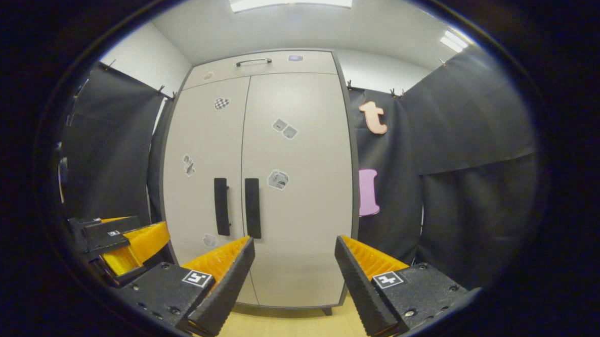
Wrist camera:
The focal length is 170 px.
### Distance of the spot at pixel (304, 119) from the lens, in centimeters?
The spot at pixel (304, 119) sits about 36.8 centimeters away.

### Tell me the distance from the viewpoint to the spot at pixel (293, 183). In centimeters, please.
It's roughly 34.9 centimeters from the lens.

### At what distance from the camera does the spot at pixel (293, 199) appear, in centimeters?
It's 34.5 centimeters away.

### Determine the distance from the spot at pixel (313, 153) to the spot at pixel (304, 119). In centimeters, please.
I'd say 9.7 centimeters.

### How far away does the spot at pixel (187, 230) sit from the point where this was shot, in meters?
It's roughly 0.323 meters from the lens.

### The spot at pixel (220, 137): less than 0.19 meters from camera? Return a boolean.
false

